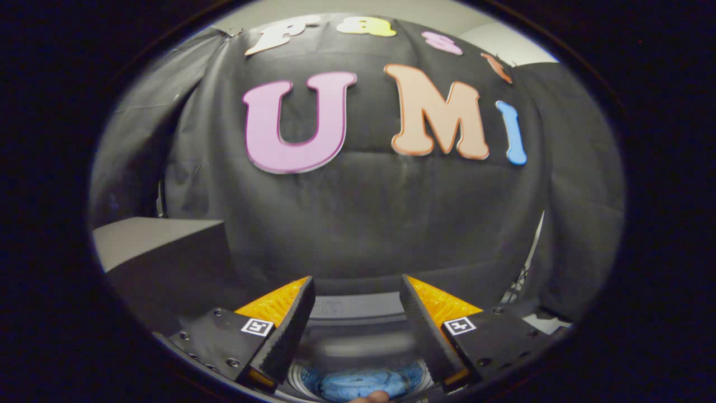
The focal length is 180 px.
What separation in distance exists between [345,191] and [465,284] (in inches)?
21.41

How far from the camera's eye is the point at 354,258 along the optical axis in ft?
1.50

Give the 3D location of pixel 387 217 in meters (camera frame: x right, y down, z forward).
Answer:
(0.063, 0.023, 0.440)

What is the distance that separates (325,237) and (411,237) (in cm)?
21.9

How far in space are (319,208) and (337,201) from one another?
4.6 cm

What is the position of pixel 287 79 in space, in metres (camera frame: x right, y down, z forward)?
(-0.195, -0.390, 0.331)

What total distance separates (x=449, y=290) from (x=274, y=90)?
2.851 ft

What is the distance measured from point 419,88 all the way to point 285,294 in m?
0.52

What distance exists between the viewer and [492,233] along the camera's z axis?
1.621ft

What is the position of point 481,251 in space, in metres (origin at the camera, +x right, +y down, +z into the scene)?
(0.399, 0.160, 0.502)

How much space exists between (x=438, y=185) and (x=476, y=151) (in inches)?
6.96

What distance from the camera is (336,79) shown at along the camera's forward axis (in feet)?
1.10

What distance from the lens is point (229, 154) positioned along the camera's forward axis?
1.209 feet

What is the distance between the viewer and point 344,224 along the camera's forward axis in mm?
434

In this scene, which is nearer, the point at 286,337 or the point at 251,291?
the point at 286,337

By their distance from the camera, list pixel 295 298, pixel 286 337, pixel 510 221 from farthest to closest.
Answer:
pixel 510 221, pixel 295 298, pixel 286 337

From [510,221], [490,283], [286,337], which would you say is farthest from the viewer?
[490,283]

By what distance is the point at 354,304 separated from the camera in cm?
30.1

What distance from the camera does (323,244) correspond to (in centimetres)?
44.2

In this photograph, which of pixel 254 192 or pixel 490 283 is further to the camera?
pixel 490 283

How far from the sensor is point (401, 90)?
0.35 meters

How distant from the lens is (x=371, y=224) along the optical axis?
44.0 centimetres

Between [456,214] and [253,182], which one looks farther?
[456,214]
